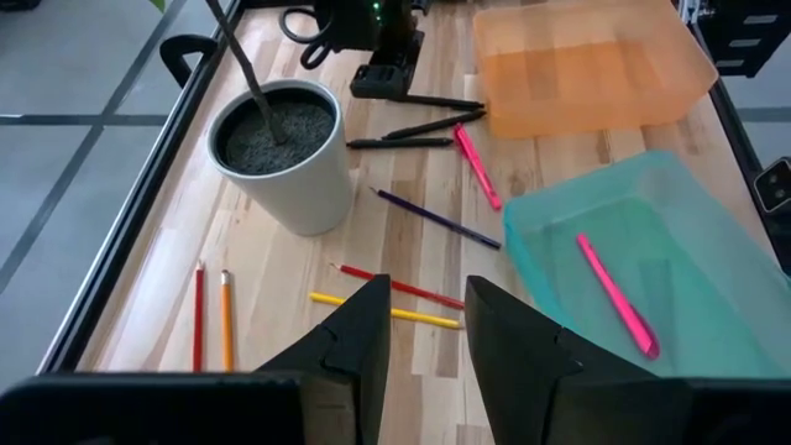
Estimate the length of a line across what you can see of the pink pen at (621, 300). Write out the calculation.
Actual size ≈ 13.7 cm
Endpoints: (581, 233), (655, 356)
Size in pixels = sqrt((655 - 581)^2 + (356 - 233)^2) = 144 px
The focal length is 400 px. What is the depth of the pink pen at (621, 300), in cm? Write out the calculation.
Depth = focal length * actual size / size in pixels = 400 * 13.7 / 144 = 38.1 cm
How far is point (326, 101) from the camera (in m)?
0.406
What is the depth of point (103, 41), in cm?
242.5
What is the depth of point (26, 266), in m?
1.635
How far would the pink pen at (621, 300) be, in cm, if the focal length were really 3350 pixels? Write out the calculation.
Depth = focal length * actual size / size in pixels = 3350 * 13.7 / 144 = 318.7 cm
